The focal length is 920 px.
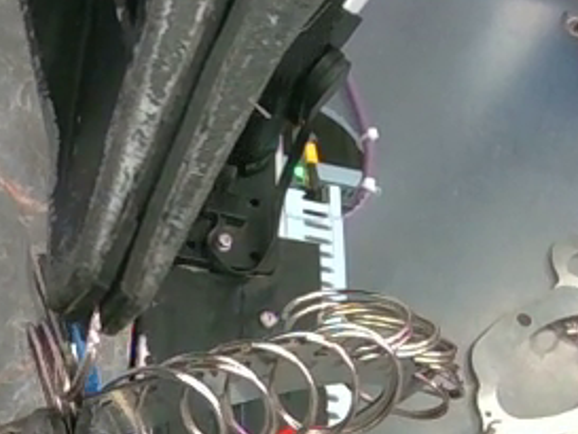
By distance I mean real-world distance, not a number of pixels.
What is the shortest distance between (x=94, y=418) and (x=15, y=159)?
1.466ft

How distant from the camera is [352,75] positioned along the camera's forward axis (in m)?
0.70

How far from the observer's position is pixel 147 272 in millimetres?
120

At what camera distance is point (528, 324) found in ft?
2.04

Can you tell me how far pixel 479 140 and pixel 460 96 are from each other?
41mm

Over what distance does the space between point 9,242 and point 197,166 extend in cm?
42.3

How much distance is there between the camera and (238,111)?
0.399 ft

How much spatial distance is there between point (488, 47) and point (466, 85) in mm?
52

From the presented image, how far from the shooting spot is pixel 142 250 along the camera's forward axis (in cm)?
12.0

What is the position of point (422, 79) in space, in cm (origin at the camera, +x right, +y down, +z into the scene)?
(9.2, -9.9, 72.4)

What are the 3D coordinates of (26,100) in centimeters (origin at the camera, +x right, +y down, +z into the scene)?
(-16.9, -7.6, 57.8)

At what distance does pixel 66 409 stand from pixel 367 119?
21.94 inches

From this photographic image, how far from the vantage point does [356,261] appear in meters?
0.60

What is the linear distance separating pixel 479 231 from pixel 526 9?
245 millimetres

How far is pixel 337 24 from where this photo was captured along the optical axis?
0.49 meters

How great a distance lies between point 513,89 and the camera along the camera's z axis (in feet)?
2.47

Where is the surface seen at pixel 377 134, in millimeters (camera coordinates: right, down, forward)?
(57, -56, 676)

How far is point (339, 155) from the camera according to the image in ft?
2.13
